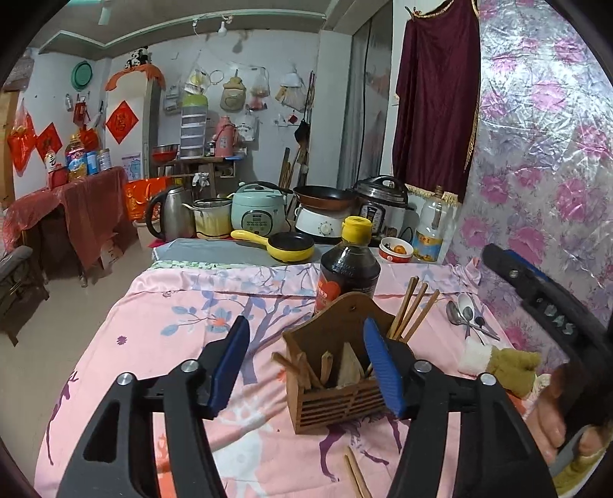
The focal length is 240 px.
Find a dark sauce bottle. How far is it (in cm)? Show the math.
Pixel: (349, 268)
Edge pixels: (320, 263), (379, 271)
Apparent span = sqrt((379 - 320)^2 + (271 - 263)^2) = 60 px
Physical span ≈ 7.2 cm
Distance from the camera = focal length * physical span / apparent span = 240 * 7.2 / 60 = 28.8 cm
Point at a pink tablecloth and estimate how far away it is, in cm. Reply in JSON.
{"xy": [161, 345], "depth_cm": 36.3}
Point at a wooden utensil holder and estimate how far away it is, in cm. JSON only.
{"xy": [337, 398], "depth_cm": 24.2}
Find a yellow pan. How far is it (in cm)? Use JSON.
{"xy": [289, 247], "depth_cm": 71.6}
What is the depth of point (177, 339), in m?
0.39
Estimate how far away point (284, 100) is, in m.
1.92
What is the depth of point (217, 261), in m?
0.67
